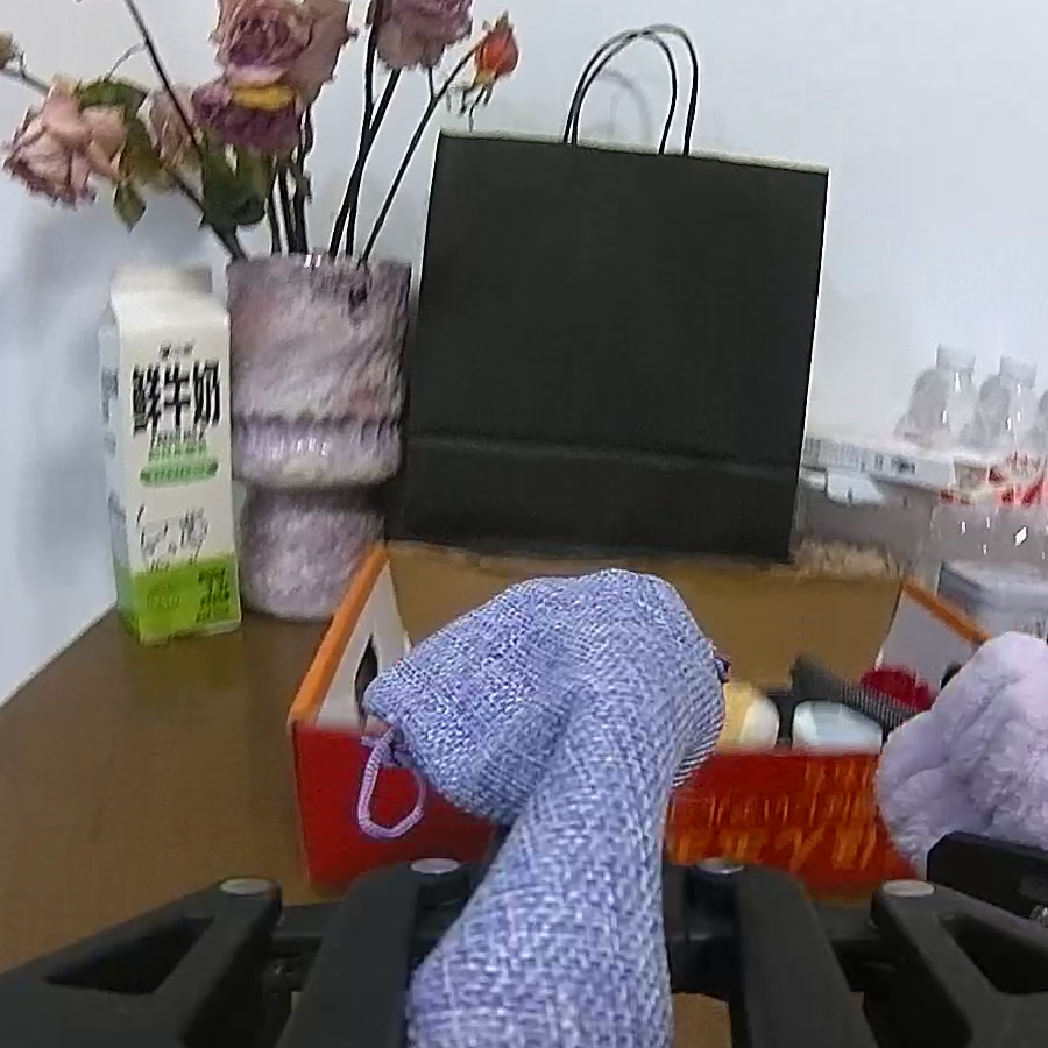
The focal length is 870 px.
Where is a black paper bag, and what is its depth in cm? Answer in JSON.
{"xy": [611, 344], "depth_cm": 53.6}
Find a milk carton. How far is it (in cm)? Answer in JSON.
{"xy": [164, 349], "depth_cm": 46.8}
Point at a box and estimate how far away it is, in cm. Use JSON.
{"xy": [799, 812], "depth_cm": 31.3}
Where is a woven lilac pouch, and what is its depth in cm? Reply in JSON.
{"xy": [559, 707], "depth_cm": 13.7}
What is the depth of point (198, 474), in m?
0.507
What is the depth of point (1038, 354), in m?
0.660
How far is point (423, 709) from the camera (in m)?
0.149
